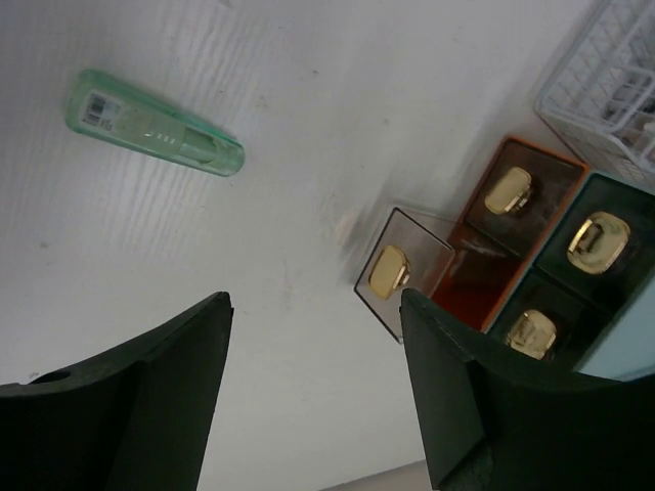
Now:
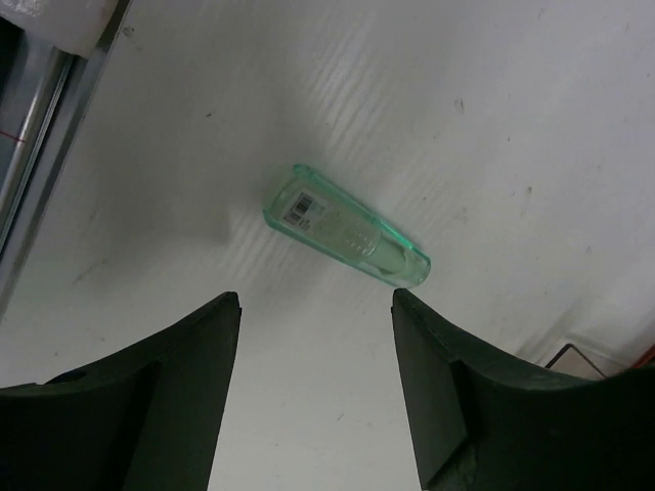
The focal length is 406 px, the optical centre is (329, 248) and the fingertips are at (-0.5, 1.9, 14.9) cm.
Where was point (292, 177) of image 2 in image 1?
[79, 80]
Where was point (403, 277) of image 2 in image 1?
[221, 165]
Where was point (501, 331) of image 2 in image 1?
[334, 206]
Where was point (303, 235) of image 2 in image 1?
[108, 135]
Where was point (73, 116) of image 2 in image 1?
out of view
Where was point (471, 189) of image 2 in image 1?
[261, 77]
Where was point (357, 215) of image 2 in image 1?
[155, 110]
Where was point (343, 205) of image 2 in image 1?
[138, 102]
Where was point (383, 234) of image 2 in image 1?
[187, 126]
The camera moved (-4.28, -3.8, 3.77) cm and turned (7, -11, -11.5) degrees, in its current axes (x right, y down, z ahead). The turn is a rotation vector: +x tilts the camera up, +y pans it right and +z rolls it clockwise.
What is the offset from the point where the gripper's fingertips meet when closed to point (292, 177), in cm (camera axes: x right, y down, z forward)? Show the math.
Match in image 1: (79, 80)
Lens distortion: small
Corrected for the turn = (79, 80) rotated by (-7, 11, 11.5) degrees = (212, 114)
Shift in x = 212 - 292 = -80 px
Pixels from centre = 212 - 329 = -117 px
Depth = (focal length × move right - pixels from centre × move ahead) / shift = (406 × (-4.28) - (-117) × 3.77) / (-80) = (-1737.68 - (-441.09)) / (-80) = -1296.59 / (-80) = 16.2 cm
Right of the camera = (x - centre x) × depth / focal length = (292 - 329) × 16.2 / 406 = -1.5 cm
Down from the camera = (y - centre y) × depth / focal length = (177 - 248) × 16.2 / 406 = -2.8 cm
From the fingertips = (right, down, depth) - fingertips = (-1.5, -2.8, 16.2) - (-0.5, 1.9, 14.9) = (-1.0, -4.7, 1.3) cm
Between the fingers? no
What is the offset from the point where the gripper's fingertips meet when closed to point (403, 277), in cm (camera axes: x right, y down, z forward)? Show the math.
Match in image 1: (221, 165)
Lens distortion: small
Corrected for the turn = (221, 165) rotated by (-7, 11, 11.5) degrees = (315, 206)
Shift in x = 315 - 403 = -88 px
Pixels from centre = 315 - 329 = -14 px
Depth = (focal length × move right - pixels from centre × move ahead) / shift = (406 × (-4.28) - (-14) × 3.77) / (-88) = (-1737.68 - (-52.78)) / (-88) = -1684.9 / (-88) = 19.1 cm
Right of the camera = (x - centre x) × depth / focal length = (403 - 329) × 19.1 / 406 = 3.5 cm
Down from the camera = (y - centre y) × depth / focal length = (277 - 248) × 19.1 / 406 = 1.4 cm
From the fingertips = (right, down, depth) - fingertips = (3.5, 1.4, 19.1) - (-0.5, 1.9, 14.9) = (4.0, -0.5, 4.2) cm
Between the fingers? no
